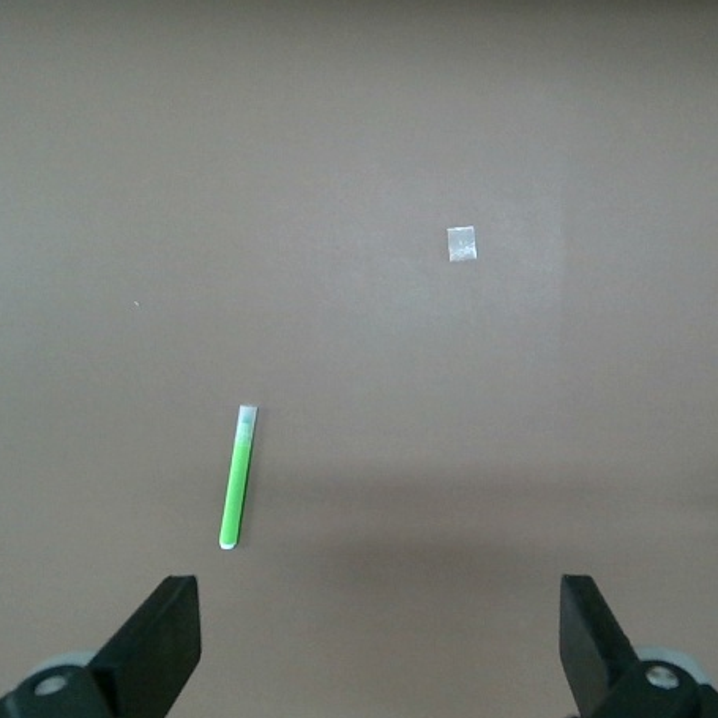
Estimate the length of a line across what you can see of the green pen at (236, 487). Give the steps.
Real size ≈ 13.2 cm
Edge pixels: (227, 550), (249, 407)
Apparent size = √((249 − 227)² + (550 − 407)²) = 145 px
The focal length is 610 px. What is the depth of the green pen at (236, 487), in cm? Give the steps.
Depth = focal length × real size / apparent size = 610 × 13.2 / 145 = 55.5 cm
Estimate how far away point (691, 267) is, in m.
0.54
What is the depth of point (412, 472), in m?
0.56
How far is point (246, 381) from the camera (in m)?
0.56
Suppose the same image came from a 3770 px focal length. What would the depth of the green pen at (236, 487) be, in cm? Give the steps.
Depth = focal length × real size / apparent size = 3770 × 13.2 / 145 = 343.2 cm
